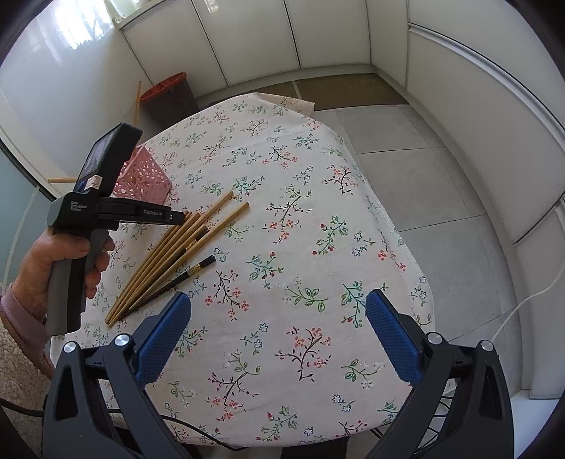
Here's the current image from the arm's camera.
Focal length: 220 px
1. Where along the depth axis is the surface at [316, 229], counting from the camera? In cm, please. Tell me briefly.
The depth of the surface at [316, 229] is 25.2cm.
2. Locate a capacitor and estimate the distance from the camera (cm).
I can't spot any capacitor.
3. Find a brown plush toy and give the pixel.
I'd need a view that shows the brown plush toy, and this one doesn't.
